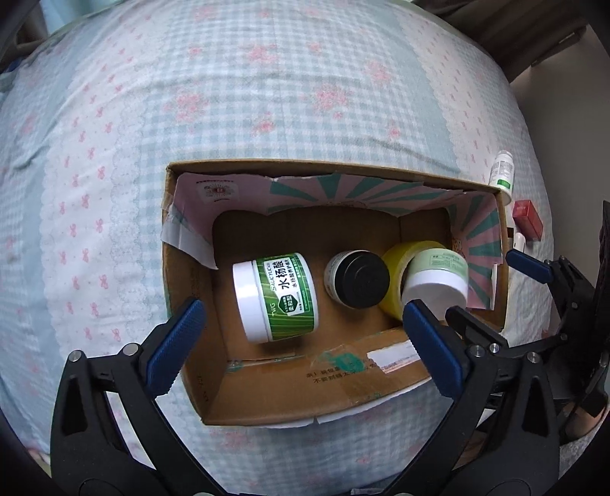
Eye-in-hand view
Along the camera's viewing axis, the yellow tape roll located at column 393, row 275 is 212mm out.
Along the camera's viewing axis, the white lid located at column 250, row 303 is 148mm out.
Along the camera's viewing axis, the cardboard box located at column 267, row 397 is 141mm out.
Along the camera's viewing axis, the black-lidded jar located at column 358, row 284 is 191mm out.
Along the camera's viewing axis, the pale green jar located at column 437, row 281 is 175mm out.
